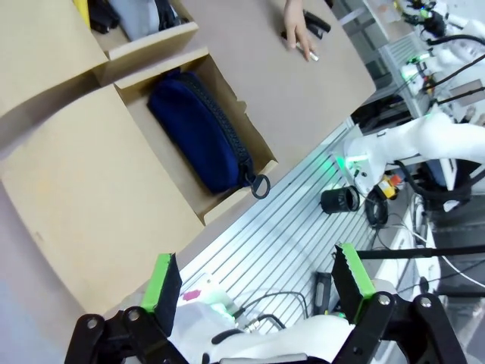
**Measure the navy pouch for me, longest side. Use centimeters. Tell me briefly.**
around 21.9 centimeters

**What's the 3D distance the navy pouch at pixel 187,111 to the box lid at pixel 100,206 (centimeters)? Tell me briefly.**
Close to 20.5 centimeters.

